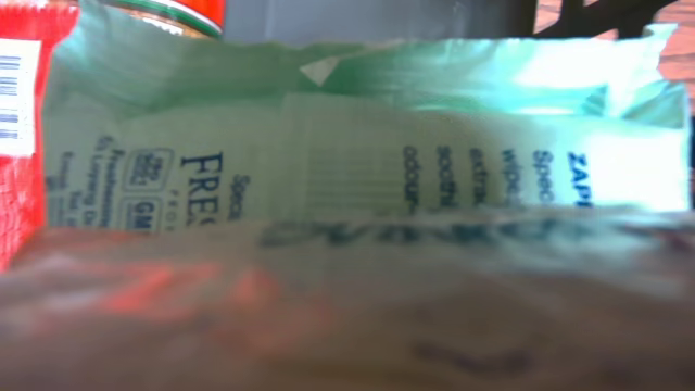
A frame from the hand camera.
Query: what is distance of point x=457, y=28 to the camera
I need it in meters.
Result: Approx. 0.141 m.
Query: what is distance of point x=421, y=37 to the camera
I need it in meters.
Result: Approx. 0.141 m.
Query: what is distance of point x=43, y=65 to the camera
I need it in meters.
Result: Approx. 0.099 m.
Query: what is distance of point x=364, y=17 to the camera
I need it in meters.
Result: Approx. 0.141 m.
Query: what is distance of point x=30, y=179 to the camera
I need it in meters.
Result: Approx. 0.101 m.
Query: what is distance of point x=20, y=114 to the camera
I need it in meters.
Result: Approx. 0.100 m.
